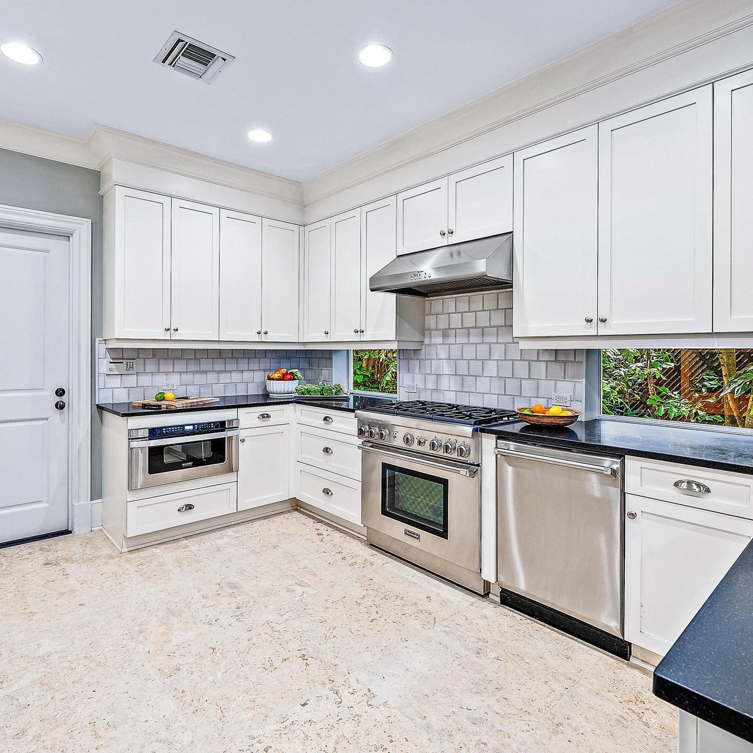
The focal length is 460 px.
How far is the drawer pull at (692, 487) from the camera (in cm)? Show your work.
Edge pixels: (673, 483), (710, 490)
Physical span ~ 14.9 cm
Span in pixels = sqrt((710 - 673)**2 + (490 - 483)**2) = 38 px
Depth = focal length * physical span / span in pixels = 460 * 14.9 / 38 = 180.4 cm
